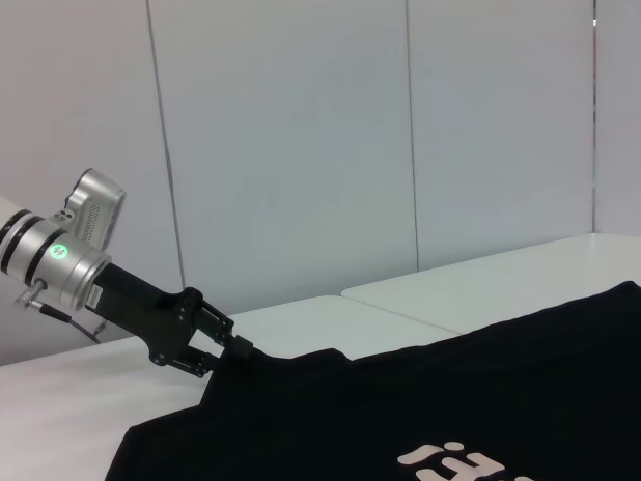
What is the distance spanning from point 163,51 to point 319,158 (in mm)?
270

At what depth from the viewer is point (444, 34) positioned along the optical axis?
1.037 meters

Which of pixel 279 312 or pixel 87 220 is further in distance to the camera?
pixel 279 312

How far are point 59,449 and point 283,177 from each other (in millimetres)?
524

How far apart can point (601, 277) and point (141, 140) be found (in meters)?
0.672

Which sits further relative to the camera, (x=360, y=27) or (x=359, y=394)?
(x=360, y=27)

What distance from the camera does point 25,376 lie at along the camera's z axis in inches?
27.82

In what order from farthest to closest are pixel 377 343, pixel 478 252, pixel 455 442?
pixel 478 252 > pixel 377 343 > pixel 455 442

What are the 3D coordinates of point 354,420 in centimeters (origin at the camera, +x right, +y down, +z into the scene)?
(2.7, 14.4, 50.4)

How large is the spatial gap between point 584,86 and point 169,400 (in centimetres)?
95.5

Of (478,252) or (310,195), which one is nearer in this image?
(310,195)

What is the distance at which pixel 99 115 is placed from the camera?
0.823 metres

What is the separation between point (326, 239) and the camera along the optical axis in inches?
38.91

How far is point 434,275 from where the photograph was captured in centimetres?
101.6

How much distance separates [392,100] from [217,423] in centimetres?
65.5

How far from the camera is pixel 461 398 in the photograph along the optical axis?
53.3 centimetres

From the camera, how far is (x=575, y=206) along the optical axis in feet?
3.948

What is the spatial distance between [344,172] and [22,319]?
1.640 ft

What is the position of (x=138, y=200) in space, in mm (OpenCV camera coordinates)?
(-246, -54, 854)

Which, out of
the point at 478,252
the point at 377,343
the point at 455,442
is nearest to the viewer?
the point at 455,442

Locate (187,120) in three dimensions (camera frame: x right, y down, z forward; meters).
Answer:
(-0.184, -0.165, 0.872)

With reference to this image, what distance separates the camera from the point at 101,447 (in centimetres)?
51.5

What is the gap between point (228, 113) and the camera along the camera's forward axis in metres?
0.895
